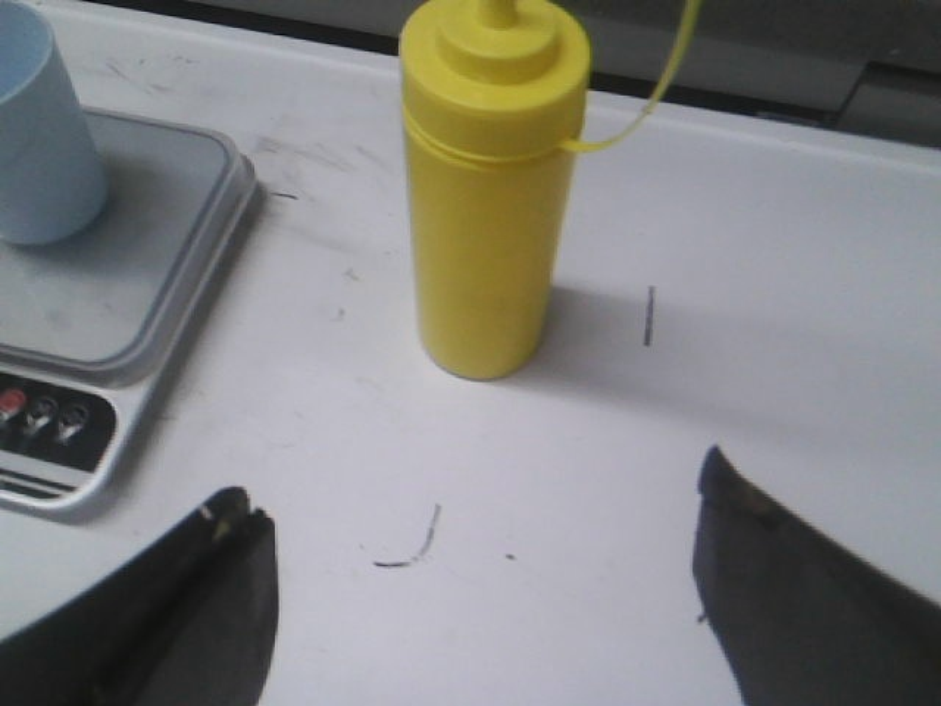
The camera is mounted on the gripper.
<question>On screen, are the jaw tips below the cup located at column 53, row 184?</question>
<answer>Yes.</answer>
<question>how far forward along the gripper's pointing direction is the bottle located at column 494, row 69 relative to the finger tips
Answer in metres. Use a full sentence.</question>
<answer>In the gripper's forward direction, the gap from the tips to the bottle located at column 494, row 69 measures 0.128 m.</answer>
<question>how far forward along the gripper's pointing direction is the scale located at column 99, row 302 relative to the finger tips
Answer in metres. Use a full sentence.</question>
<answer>In the gripper's forward direction, the gap from the tips to the scale located at column 99, row 302 measures 0.209 m.</answer>
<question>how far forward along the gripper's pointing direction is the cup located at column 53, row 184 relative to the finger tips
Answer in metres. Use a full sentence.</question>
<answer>In the gripper's forward direction, the gap from the tips to the cup located at column 53, row 184 measures 0.213 m.</answer>
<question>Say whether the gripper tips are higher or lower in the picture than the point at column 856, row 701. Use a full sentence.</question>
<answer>In the picture, the gripper tips appear higher than the point at column 856, row 701.</answer>
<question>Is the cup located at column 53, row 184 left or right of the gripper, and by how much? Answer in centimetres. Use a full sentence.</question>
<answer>The lateral move that lines the hand up with the cup located at column 53, row 184 is 17.9 cm to the left.</answer>
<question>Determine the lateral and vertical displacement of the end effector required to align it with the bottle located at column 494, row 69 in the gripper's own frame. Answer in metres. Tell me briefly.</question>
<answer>Go 0.004 m to the right and 0.069 m up.</answer>
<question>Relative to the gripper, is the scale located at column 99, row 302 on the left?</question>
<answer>yes</answer>
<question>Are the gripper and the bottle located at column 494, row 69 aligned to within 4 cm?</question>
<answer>no</answer>
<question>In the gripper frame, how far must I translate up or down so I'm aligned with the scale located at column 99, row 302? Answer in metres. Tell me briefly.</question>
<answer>The gripper should go 0.029 m down.</answer>
